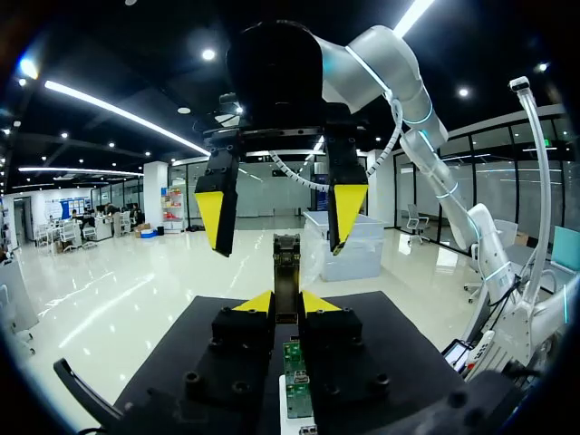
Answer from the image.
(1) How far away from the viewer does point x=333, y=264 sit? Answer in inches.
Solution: 88.6
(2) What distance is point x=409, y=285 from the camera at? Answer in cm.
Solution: 198.5
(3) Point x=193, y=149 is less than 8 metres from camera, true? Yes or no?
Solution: Yes
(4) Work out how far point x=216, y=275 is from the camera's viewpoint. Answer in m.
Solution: 2.536
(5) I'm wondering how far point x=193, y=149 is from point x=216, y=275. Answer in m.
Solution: 4.218
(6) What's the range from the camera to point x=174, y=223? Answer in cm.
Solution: 492.1
